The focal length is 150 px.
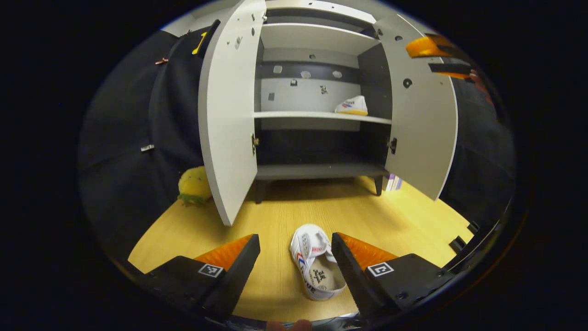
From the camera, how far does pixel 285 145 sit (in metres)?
0.683

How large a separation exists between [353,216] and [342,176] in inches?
5.88

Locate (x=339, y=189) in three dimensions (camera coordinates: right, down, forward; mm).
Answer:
(188, 104, 575)

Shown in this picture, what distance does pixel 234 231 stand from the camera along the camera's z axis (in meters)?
0.355

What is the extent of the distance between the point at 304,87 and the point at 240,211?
0.642 m

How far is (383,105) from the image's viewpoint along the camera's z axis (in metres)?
0.450

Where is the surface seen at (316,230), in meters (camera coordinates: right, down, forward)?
(0.059, 0.184, 0.342)

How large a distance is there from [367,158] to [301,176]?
332 mm

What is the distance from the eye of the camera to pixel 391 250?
26.0 centimetres

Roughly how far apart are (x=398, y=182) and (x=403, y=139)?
0.889ft

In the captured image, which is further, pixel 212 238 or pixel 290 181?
pixel 290 181

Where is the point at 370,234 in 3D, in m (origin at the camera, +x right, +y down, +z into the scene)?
(0.217, 0.217, 0.331)

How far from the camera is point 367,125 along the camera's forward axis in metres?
0.571

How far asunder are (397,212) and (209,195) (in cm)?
69.5

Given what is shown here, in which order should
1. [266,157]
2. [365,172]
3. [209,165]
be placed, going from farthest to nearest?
[266,157], [365,172], [209,165]

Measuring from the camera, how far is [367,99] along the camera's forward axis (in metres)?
0.554

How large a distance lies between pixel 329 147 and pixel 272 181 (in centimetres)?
33.1

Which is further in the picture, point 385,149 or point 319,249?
point 385,149

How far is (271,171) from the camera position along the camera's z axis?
1.488ft

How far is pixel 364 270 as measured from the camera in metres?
0.070

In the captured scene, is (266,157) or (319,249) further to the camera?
(266,157)

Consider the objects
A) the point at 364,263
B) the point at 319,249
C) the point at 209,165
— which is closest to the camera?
the point at 364,263

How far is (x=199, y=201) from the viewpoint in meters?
0.439
